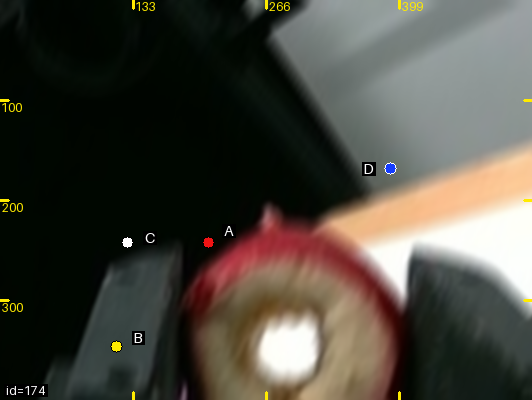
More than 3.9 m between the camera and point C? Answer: No
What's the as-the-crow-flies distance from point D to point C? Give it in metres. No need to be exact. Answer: 0.7
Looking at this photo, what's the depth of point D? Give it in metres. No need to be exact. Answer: 2.0
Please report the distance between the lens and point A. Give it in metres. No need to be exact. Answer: 1.7
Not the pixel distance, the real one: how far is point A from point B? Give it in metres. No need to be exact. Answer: 1.6
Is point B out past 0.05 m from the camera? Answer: Yes
